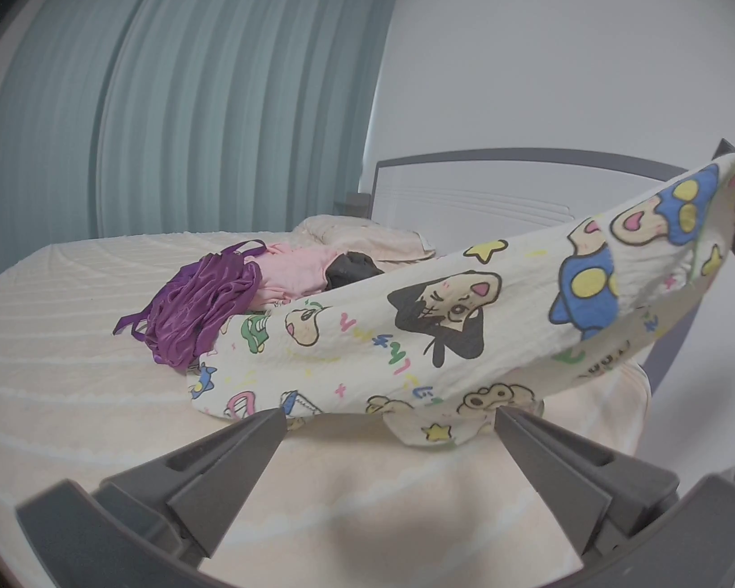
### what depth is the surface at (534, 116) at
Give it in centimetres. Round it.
47

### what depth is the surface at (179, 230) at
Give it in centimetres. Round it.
118

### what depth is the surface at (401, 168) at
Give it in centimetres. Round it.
108

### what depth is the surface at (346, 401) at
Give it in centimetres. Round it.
13

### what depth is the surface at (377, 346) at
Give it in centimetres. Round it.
13

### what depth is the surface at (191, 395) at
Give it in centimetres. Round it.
21

